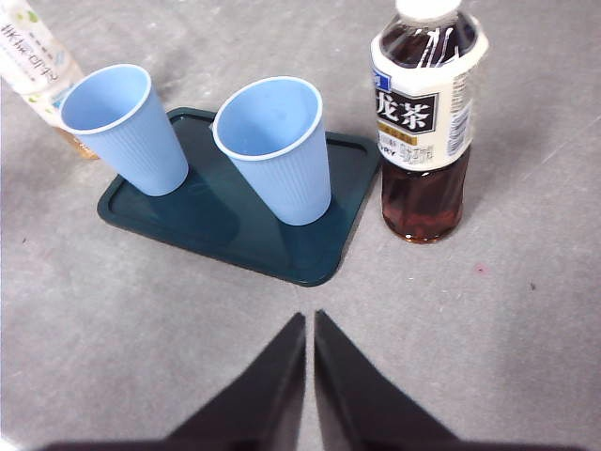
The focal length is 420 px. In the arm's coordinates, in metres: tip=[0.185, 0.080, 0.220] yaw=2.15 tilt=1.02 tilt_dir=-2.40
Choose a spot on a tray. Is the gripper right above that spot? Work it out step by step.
Tray: at (213, 216)
Going straight down, the gripper lands at: (385, 444)
Gap right in the picture ≈ -0.143 m
Gap up in the picture ≈ 0.198 m
Picture right, in the arm's axes = (cos(yaw), sin(yaw)) = (cos(2.15), sin(2.15)) = (-0.547, 0.837)
Picture up, in the arm's axes = (-sin(yaw), cos(yaw)) = (-0.837, -0.547)
Move = gap right × picture right + gap up × picture up = -0.143 × (-0.547, 0.837) + 0.198 × (-0.837, -0.547) = (-0.088, -0.228) m
Target = tip + move = (0.185, 0.080) + (-0.088, -0.228) = (0.097, -0.148) m
Length of the move = √((-0.088)² + (-0.228)²) = 0.244 m
Lined up (within 0.02 m)? 0.244 ≥ 0.02, so no
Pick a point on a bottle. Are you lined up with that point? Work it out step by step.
Bottle: at (428, 52)
Going straight down, the gripper lands at: (385, 444)
Gap right in the picture ≈ 0.056 m
Gap up in the picture ≈ 0.152 m
Picture right, in the arm's axes = (cos(yaw), sin(yaw)) = (cos(2.15), sin(2.15)) = (-0.547, 0.837)
Picture up, in the arm's axes = (-sin(yaw), cos(yaw)) = (-0.837, -0.547)
Move = gap right × picture right + gap up × picture up = 0.056 × (-0.547, 0.837) + 0.152 × (-0.837, -0.547) = (-0.158, -0.036) m
Target = tip + move = (0.185, 0.080) + (-0.158, -0.036) = (0.027, 0.044) m
Length of the move = √((-0.158)² + (-0.036)²) = 0.162 m
Lined up (within 0.02 m)? 0.162 ≥ 0.02, so no
